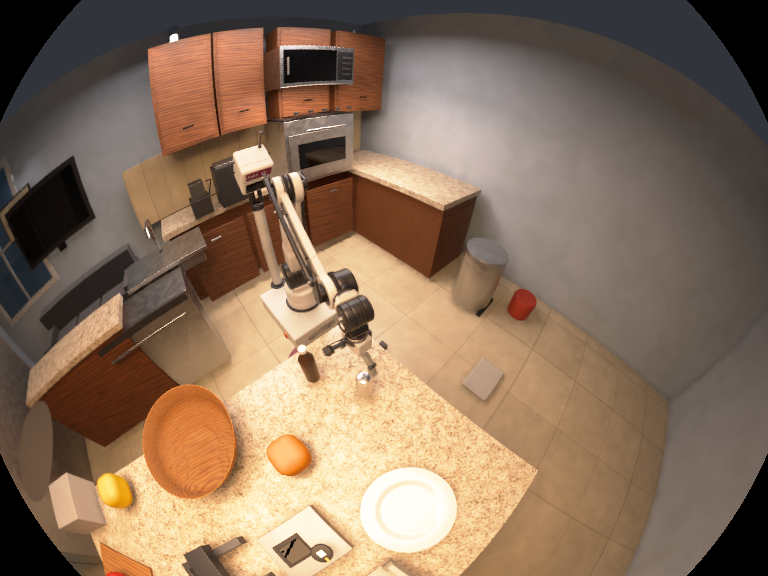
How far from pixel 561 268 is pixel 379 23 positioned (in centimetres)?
389.3

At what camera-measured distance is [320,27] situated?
1.902 m

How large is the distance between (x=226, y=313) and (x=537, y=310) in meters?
3.441

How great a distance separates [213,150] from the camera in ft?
6.371

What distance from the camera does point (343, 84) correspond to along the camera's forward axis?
6.356 feet

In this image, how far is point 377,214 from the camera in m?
2.852

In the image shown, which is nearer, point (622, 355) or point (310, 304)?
point (310, 304)

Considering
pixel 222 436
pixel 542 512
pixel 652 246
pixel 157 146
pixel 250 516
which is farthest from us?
pixel 157 146

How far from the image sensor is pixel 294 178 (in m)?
0.746

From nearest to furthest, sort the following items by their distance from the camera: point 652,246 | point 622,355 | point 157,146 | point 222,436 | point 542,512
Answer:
point 222,436 < point 542,512 < point 652,246 < point 157,146 < point 622,355

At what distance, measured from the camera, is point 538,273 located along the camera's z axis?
2.542 m

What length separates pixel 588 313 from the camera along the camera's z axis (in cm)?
221.4

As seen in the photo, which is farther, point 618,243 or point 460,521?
point 618,243

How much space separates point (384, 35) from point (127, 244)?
4.046 metres

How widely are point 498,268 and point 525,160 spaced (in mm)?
1189

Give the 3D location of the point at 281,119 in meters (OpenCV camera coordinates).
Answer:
(-0.957, -1.574, 1.852)

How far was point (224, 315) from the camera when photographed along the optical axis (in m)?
2.249

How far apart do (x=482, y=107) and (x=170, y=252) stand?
125.66 inches

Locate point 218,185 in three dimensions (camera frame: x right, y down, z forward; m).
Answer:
(-1.466, -0.908, 1.770)

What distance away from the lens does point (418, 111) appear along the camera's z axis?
2.574m

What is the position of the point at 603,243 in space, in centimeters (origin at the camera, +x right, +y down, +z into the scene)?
(217.1, -44.0, 179.9)

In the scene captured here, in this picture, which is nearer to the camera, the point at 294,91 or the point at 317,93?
the point at 294,91

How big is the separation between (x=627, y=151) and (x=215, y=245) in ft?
12.585
